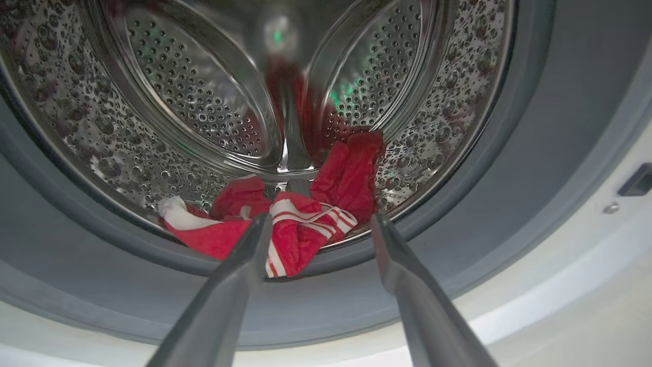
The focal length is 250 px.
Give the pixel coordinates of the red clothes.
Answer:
[351,168]

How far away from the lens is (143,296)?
16.4 cm

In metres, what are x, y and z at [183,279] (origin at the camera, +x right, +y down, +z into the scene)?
(-0.109, 0.064, 0.190)

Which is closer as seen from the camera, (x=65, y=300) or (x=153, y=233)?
(x=65, y=300)

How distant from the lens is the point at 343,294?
18.5 centimetres

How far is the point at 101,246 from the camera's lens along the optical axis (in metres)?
0.168

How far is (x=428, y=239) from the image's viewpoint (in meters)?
0.178

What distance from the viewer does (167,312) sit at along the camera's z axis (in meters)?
0.166

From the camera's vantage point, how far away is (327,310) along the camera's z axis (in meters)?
0.180

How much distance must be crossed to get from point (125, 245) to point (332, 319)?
6.41 inches

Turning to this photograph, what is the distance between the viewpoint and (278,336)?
0.589 ft

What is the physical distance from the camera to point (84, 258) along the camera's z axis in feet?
0.504

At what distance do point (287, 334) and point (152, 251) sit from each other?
0.124 metres

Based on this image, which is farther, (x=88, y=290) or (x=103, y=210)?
(x=103, y=210)

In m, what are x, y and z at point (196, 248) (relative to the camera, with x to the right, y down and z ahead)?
(-0.105, 0.042, 0.201)

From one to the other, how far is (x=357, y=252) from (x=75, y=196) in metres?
0.222

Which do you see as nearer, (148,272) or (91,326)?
(91,326)

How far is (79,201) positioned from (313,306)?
19.3 centimetres
